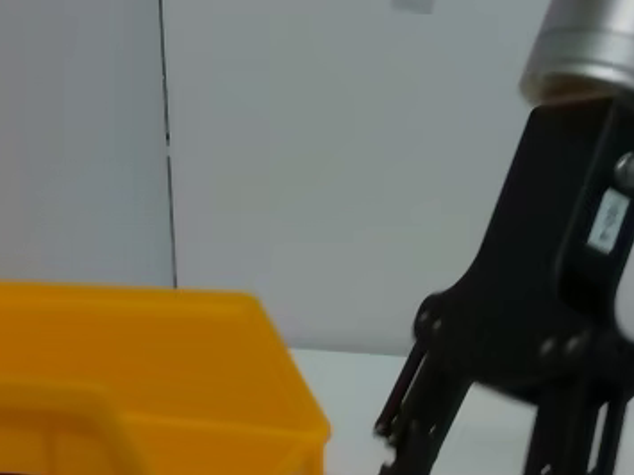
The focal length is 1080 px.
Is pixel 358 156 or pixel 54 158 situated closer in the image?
pixel 54 158

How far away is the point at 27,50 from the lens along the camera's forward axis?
675 millimetres

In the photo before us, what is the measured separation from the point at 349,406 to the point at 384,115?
0.222 metres

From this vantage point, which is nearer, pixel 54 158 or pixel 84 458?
pixel 84 458

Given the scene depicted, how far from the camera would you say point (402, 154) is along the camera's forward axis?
0.802 meters

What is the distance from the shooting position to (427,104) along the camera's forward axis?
2.595 ft

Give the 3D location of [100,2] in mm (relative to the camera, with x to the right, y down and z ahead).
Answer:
(-152, -165, 756)

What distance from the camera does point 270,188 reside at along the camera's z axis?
836 mm

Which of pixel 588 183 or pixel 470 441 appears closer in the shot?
pixel 588 183

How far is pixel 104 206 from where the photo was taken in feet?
2.535

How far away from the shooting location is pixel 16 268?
672mm

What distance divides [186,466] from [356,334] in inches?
13.97

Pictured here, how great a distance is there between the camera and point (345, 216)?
0.823m

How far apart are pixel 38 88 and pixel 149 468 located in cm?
38.5

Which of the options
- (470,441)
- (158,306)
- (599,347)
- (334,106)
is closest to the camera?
(599,347)

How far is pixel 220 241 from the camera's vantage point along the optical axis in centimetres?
85.6

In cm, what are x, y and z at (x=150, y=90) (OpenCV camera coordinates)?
(-12.8, -11.4, 83.1)

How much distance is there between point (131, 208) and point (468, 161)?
252mm

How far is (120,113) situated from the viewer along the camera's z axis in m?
0.790

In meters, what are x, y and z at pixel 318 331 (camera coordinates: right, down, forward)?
(0.001, 0.073, 0.845)

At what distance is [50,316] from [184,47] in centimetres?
37.0

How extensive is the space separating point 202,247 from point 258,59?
0.155 metres

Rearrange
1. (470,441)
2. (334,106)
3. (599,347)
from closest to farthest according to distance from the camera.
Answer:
(599,347) < (470,441) < (334,106)
